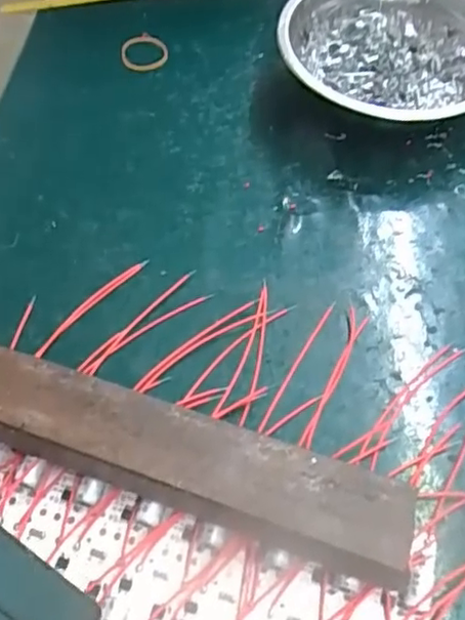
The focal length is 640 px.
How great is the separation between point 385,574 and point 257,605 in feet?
0.158

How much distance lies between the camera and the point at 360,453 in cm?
26.5

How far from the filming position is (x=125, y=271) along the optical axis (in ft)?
1.021

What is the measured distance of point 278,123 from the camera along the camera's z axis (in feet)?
1.181

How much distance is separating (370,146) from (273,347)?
0.134 m

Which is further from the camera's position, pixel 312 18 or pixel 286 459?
pixel 312 18

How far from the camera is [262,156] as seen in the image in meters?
0.348

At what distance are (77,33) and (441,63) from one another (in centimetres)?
23.1

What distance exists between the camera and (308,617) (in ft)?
0.787

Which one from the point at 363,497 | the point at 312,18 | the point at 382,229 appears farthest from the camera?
the point at 312,18

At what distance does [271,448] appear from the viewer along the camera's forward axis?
0.825 feet

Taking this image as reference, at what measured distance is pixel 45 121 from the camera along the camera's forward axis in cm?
36.7

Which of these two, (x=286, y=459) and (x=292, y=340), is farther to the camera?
(x=292, y=340)

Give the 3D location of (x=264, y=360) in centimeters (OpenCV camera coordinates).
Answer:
(1.4, 2.2, 28.9)

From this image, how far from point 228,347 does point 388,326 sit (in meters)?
0.074

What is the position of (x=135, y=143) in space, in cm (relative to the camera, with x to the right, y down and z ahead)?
(-5.4, -9.3, 35.5)

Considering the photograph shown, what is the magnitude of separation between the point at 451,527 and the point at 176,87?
277 millimetres

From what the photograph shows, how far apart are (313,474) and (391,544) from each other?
0.035 metres

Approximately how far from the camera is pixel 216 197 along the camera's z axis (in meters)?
0.338

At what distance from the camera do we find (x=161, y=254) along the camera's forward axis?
1.041 feet

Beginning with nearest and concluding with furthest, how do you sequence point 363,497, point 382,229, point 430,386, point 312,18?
point 363,497, point 430,386, point 382,229, point 312,18

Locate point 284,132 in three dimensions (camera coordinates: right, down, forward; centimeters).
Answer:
(2.9, -10.0, 35.7)
